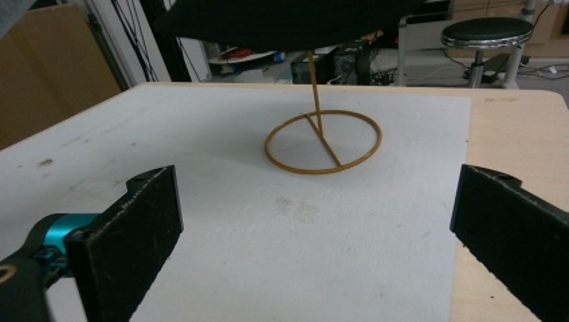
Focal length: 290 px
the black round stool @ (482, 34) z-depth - 112.8 cm
